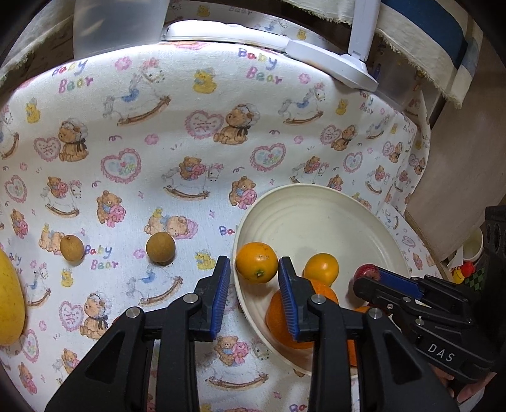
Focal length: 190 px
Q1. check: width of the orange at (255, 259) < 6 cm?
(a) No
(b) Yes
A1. b

